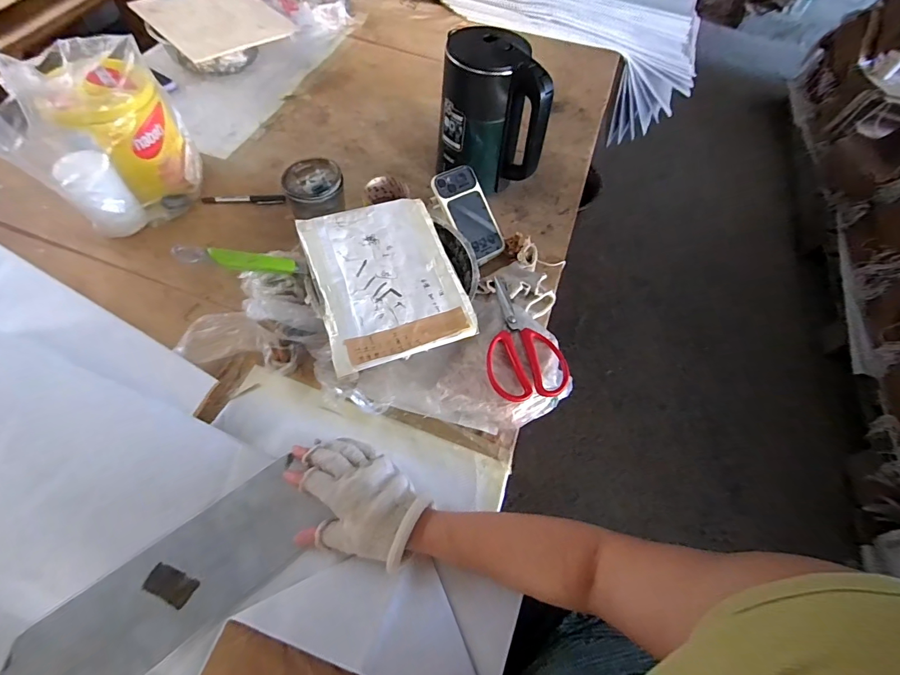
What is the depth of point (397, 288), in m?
0.546
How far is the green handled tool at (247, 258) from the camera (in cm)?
52.5
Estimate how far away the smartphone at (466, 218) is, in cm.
65.7
